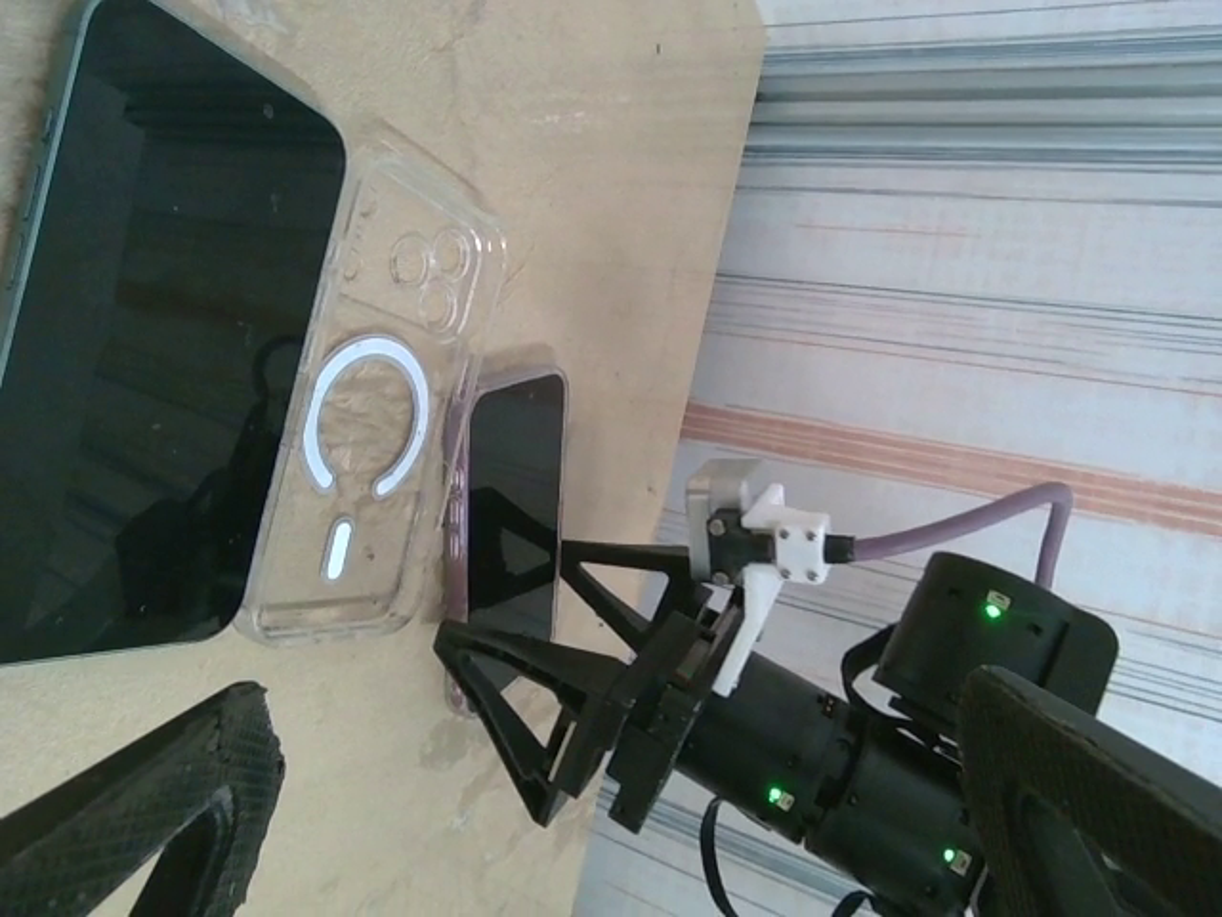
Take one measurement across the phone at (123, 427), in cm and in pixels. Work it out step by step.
Physical size ≈ 14.7 cm
Edges: (69, 654), (216, 45)
Size in pixels = √((216 − 69)² + (654 − 45)²) = 626 px
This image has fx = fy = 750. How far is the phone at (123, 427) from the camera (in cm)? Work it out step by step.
Depth = focal length × physical size / size in pixels = 750 × 14.7 / 626 = 17.6 cm
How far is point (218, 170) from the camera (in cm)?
18.0
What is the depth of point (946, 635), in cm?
26.9
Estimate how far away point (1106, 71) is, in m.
0.47
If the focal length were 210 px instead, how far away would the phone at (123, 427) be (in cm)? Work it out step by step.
Depth = focal length × physical size / size in pixels = 210 × 14.7 / 626 = 4.9 cm
